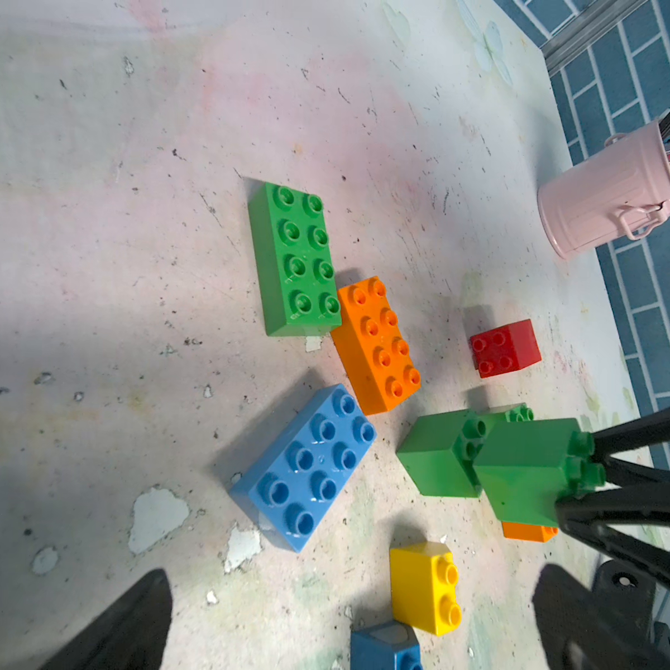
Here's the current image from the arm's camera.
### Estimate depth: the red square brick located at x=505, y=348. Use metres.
Close to 0.27m.

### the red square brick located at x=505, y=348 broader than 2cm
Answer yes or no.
yes

